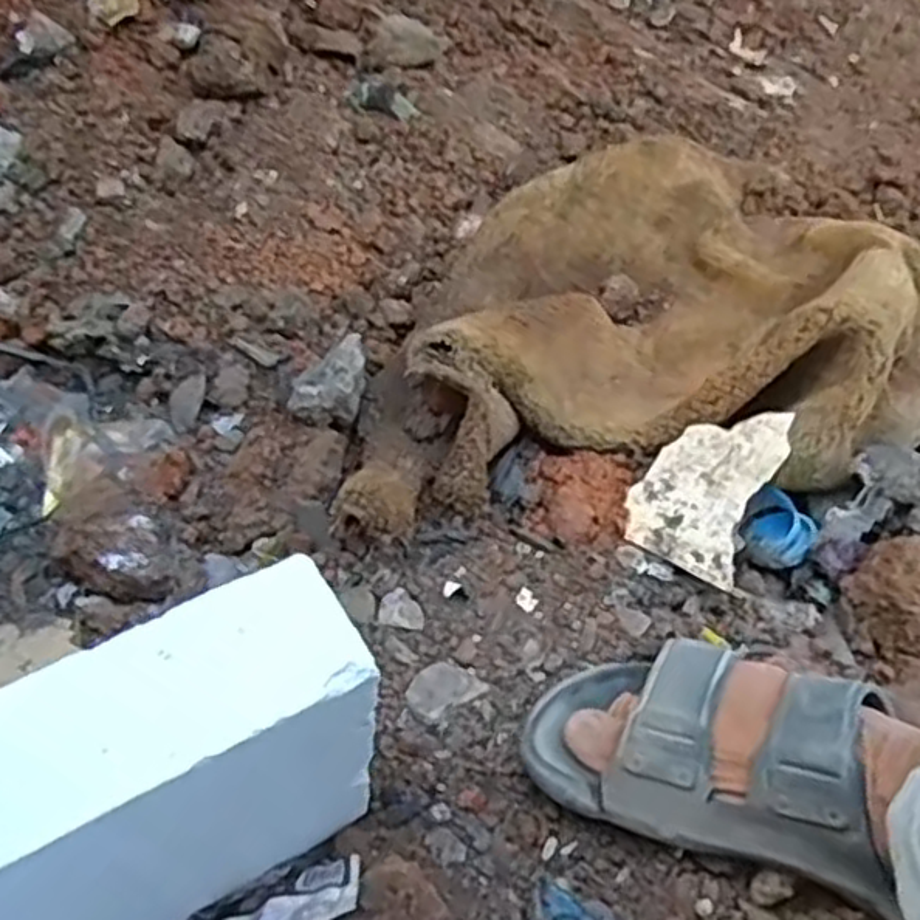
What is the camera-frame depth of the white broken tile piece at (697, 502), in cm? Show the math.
Opposite edges: (787, 412), (718, 589)
Real size across the line of sight ≈ 14.3 cm
Size in pixels = √((787 - 718)² + (589 - 412)²) = 190 px
Focal length ≈ 960 px
Distance = focal length · real size / size in pixels = 960 · 14.3 / 190 = 72.3 cm
